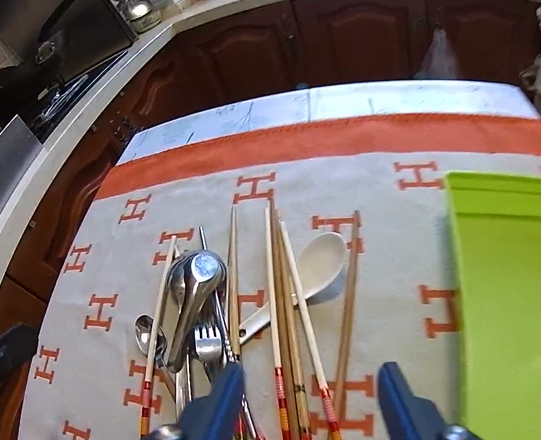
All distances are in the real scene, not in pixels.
dist point column 34, row 197 to point column 338, row 238:
46.9 cm
dist point column 346, row 43 to point column 397, row 84:
51.6 cm
camera range to point column 338, row 238:
25.4 cm
depth order point column 397, row 84 vs point column 307, row 5 - farther:
point column 307, row 5
closer: point column 346, row 43 or point column 34, row 197:
point column 34, row 197
point column 114, row 315 observed depth:
31.7 cm
point column 160, row 243 distance from viewpoint:
36.0 cm
